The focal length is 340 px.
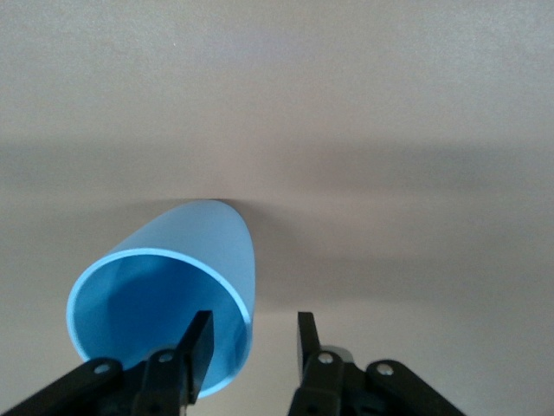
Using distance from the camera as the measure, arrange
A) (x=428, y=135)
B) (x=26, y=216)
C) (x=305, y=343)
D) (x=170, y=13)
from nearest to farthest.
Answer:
(x=305, y=343) → (x=170, y=13) → (x=428, y=135) → (x=26, y=216)

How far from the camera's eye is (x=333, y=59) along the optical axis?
0.657 ft

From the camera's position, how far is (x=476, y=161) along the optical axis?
0.220 meters

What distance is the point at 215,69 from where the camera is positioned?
203 mm

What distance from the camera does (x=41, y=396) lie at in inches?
3.79

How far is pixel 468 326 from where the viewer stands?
0.263m

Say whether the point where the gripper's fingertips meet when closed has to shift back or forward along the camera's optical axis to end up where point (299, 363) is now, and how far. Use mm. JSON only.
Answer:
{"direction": "back", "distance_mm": 22}

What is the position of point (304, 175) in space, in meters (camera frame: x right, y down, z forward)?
(0.017, -0.023, 0.224)

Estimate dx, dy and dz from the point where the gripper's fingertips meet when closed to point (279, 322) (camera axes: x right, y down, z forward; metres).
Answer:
(0.011, 0.030, 0.100)

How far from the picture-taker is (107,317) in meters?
0.162

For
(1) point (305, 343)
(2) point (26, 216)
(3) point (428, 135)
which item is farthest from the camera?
(2) point (26, 216)

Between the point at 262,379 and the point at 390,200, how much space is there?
0.602 ft

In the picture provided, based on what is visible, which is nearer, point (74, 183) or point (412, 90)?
point (412, 90)

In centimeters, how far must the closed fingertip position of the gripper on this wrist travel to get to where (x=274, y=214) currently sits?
9.0

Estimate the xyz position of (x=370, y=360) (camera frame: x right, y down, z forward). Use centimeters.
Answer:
(7.5, 12.5, 27.6)

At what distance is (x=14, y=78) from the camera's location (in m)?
0.206

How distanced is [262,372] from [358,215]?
0.516 feet

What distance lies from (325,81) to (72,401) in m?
0.193

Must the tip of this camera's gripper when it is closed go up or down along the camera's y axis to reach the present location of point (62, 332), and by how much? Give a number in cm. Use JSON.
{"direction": "down", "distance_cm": 4.0}

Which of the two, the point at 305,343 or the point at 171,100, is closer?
the point at 305,343

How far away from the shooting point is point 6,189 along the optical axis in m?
0.229

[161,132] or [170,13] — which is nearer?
[170,13]

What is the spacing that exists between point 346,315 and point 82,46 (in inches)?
10.07

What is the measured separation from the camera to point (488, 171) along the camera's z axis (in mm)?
222

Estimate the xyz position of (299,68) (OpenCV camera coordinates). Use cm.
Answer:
(1.3, -8.5, 20.2)

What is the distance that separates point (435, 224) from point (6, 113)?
11.60 inches

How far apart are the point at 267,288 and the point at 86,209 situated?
14.1cm
